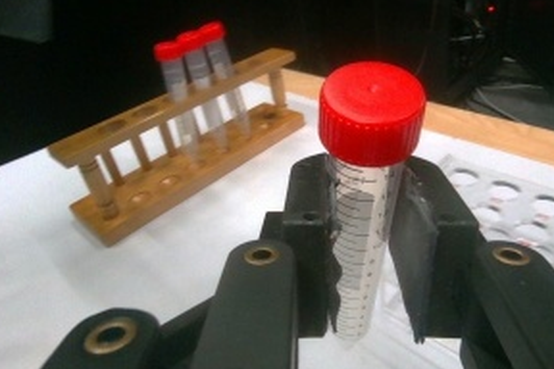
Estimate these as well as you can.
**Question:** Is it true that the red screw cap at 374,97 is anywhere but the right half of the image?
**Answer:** no

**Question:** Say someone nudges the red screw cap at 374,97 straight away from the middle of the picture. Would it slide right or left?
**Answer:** right

